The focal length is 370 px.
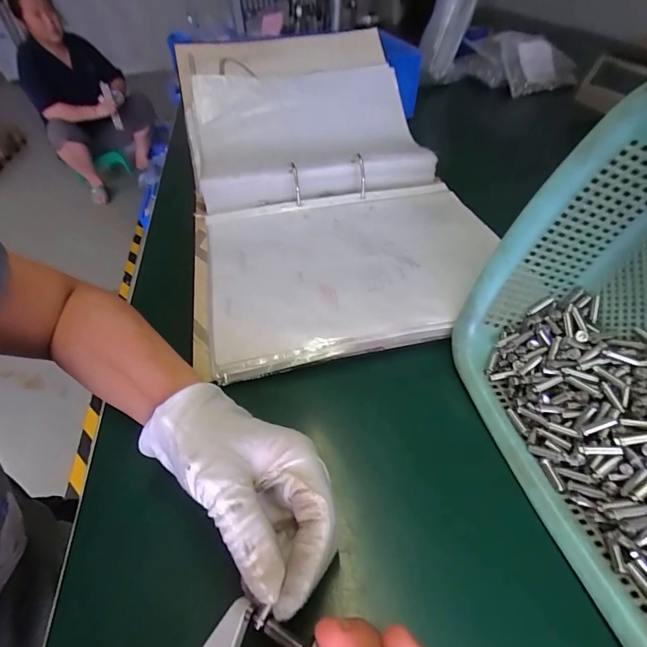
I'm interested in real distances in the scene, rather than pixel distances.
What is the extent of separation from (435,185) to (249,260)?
0.258 m

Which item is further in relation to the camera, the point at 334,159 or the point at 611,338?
the point at 334,159

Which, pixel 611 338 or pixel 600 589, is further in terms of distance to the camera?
pixel 611 338

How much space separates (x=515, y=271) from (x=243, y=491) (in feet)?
0.781

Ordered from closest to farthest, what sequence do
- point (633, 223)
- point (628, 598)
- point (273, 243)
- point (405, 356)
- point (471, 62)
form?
point (628, 598) < point (633, 223) < point (405, 356) < point (273, 243) < point (471, 62)

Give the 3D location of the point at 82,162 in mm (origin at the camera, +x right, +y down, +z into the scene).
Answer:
(-1050, -697, 1618)

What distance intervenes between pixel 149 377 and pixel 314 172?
0.330m

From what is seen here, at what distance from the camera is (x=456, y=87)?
83.2 centimetres

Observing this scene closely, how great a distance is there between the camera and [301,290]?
0.360 metres

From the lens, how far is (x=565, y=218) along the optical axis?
0.252 meters

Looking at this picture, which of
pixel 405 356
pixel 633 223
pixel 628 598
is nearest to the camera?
pixel 628 598

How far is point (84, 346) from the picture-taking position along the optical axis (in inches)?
10.70

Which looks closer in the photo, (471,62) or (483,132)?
(471,62)

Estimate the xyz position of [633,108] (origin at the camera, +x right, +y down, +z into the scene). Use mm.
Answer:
(171, -118, 209)

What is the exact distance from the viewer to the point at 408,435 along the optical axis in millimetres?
471

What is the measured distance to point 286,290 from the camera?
0.362 m

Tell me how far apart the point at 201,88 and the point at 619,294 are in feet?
1.782

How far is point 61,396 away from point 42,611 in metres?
1.069

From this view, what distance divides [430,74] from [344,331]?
740 millimetres

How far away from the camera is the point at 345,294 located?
1.147ft

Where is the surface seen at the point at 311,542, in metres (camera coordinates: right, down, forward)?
(-0.006, 0.104, 0.174)

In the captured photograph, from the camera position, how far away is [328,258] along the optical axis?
1.275 feet

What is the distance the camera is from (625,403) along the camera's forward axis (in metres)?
0.240
